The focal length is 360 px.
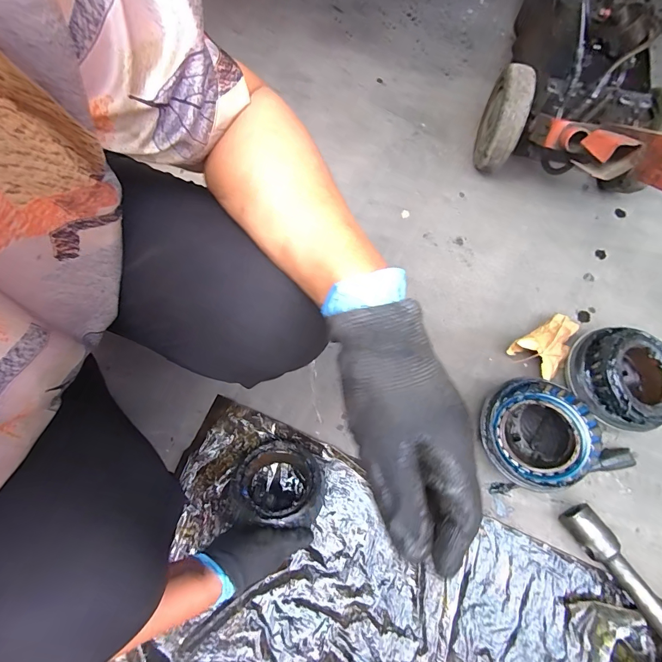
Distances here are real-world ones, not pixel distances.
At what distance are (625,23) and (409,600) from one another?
98.9 cm

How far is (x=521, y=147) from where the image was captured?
0.700m

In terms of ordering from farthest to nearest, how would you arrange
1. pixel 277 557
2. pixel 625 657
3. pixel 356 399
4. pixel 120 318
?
pixel 625 657, pixel 277 557, pixel 120 318, pixel 356 399

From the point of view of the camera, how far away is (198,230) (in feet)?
0.931

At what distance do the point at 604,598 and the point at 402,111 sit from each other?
3.188ft

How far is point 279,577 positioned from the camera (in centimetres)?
53.9

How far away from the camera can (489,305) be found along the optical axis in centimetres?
67.2

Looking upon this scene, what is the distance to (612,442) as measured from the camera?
1.956 ft

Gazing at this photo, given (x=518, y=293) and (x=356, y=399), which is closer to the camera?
(x=356, y=399)

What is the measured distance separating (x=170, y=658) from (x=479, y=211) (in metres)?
0.906

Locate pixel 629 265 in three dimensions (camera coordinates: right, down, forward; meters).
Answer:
(0.565, -0.123, 0.687)

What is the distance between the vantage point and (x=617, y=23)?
0.618 m

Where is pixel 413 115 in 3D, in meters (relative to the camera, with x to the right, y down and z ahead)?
(0.189, -0.495, 0.832)

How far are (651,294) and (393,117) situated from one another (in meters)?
0.637

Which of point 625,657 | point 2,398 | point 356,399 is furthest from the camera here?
point 625,657

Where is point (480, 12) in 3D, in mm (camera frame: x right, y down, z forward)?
(379, -804, 918)

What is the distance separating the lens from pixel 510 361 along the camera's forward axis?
626 mm

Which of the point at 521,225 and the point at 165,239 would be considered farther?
the point at 521,225

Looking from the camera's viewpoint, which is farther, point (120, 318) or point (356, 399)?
point (120, 318)

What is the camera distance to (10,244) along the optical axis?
0.648 feet

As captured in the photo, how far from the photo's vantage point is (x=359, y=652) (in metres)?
0.510

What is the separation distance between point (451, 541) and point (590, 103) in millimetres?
752

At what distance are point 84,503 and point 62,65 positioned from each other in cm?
27.4
